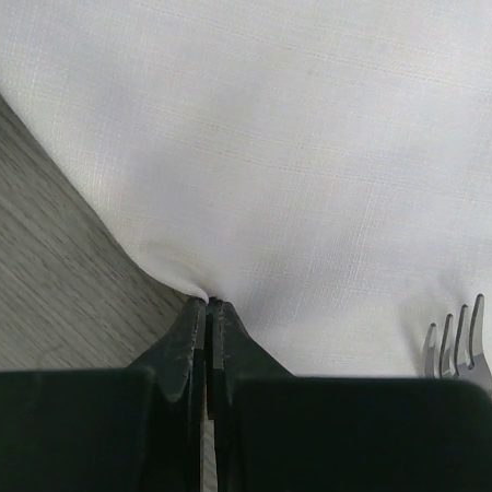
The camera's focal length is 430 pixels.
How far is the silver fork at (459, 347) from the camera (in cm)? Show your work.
True span ≈ 2.2 cm
Opposite edges: (424, 351), (481, 345)
Span in pixels = sqrt((481 - 424)^2 + (351 - 345)^2) = 57 px
Depth = focal length * true span / span in pixels = 430 * 2.2 / 57 = 16.6 cm
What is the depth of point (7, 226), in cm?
14.1
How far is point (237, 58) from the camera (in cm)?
13.8
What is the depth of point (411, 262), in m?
0.154
